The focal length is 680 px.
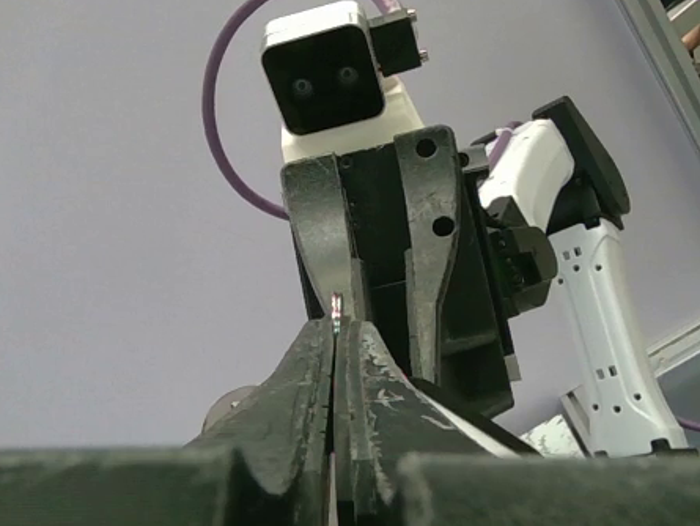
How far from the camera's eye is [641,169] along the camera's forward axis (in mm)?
756

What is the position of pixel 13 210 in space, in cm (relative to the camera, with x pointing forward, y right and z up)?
(77.0, -38.5, 6.0)

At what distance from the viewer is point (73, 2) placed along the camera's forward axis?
0.69m

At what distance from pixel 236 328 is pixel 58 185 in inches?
10.31

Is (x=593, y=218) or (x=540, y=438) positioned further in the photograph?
(x=540, y=438)

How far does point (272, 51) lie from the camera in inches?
9.48

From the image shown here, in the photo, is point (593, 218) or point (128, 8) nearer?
point (593, 218)

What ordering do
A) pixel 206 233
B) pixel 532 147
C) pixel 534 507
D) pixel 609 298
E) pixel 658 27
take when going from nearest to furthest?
pixel 534 507 < pixel 532 147 < pixel 609 298 < pixel 658 27 < pixel 206 233

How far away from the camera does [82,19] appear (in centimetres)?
69.7

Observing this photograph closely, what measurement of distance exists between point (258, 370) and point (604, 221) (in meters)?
0.47

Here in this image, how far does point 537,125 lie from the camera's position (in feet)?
1.78

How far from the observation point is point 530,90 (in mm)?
727

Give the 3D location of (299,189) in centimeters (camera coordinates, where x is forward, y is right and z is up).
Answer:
(24.0, -1.8, 2.6)

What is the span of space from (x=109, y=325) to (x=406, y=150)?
2.215 feet

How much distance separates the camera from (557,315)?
2.707 ft

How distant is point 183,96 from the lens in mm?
728

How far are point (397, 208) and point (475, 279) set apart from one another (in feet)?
0.12

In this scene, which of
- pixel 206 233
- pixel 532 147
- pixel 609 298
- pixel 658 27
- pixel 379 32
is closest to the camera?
pixel 379 32

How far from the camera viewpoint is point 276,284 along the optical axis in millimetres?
807

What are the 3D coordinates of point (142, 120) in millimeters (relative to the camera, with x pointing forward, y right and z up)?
(736, -227, 155)

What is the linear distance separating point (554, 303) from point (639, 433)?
1.042 ft

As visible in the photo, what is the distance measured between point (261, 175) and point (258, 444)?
693 millimetres

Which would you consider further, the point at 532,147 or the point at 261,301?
the point at 261,301
